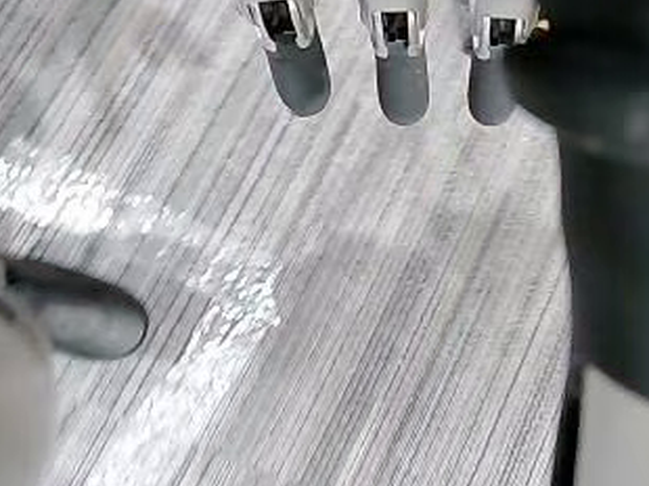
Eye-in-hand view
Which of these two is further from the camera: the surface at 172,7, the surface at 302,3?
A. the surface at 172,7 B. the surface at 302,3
A.
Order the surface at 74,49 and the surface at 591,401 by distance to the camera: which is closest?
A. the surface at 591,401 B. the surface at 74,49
A.
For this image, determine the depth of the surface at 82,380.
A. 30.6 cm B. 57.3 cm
B.
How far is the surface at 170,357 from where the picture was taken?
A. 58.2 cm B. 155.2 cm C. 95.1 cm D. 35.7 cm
A.
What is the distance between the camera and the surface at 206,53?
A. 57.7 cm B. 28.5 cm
A.
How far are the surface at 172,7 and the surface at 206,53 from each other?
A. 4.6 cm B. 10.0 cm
A.
